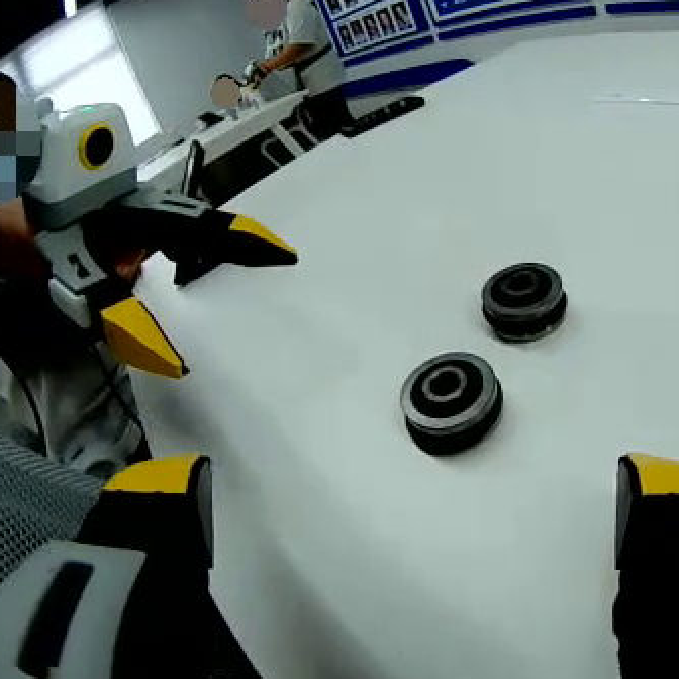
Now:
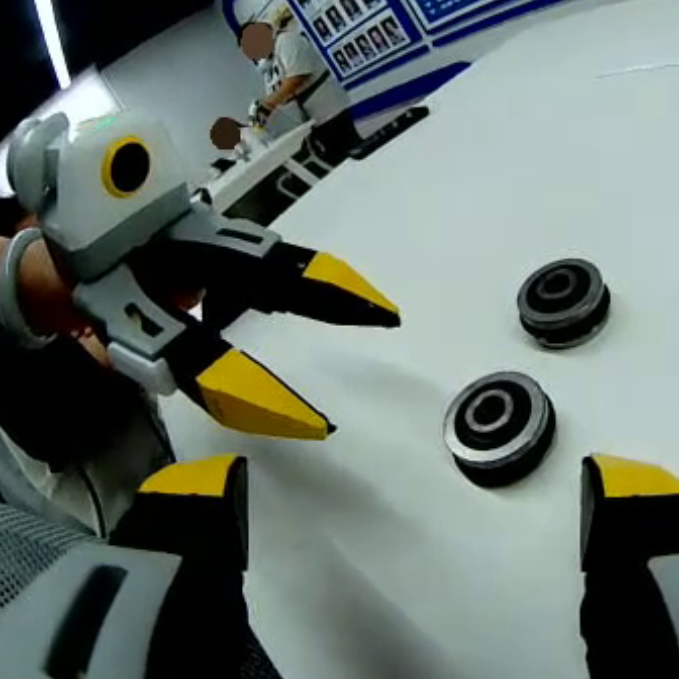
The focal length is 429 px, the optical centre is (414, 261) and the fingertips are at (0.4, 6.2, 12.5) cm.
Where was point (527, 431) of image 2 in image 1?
[475, 407]
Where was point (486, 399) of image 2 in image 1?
[442, 373]
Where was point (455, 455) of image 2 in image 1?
[408, 419]
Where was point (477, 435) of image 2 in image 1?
[431, 404]
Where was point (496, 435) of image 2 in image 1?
[448, 406]
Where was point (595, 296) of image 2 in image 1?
[553, 298]
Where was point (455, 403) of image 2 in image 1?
[414, 373]
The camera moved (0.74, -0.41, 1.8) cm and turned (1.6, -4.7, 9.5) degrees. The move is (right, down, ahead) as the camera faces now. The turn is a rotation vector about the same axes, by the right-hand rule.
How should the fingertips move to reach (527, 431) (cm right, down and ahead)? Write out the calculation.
Match in image 1: (475, 407)
Lens distortion: too large to triangulate
Depth ≈ 13.7 cm
Right of the camera ≈ 3.9 cm
Down from the camera ≈ 5.9 cm
Offset = (right, down, depth) − fingertips = (3.9, 5.9, 13.7) − (0.4, 6.2, 12.5) = (3.5, -0.3, 1.2) cm
Between the fingers? maybe
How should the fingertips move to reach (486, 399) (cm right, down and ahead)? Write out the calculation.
Match in image 1: (442, 373)
Lens distortion: too large to triangulate
Depth ≈ 15.7 cm
Right of the camera ≈ 2.8 cm
Down from the camera ≈ 5.3 cm
Offset = (right, down, depth) − fingertips = (2.8, 5.3, 15.7) − (0.4, 6.2, 12.5) = (2.4, -0.9, 3.2) cm
Between the fingers? no
